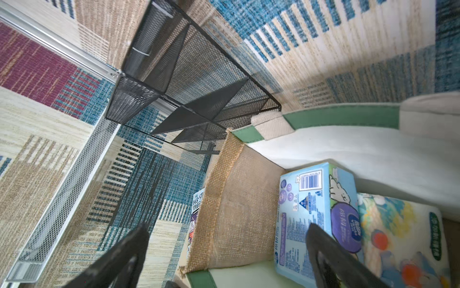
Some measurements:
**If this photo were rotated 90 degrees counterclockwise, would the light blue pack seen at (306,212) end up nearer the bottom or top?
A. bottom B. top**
B

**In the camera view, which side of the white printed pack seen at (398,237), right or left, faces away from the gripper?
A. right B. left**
A

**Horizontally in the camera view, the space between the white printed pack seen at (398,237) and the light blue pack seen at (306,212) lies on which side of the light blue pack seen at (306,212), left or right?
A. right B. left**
A

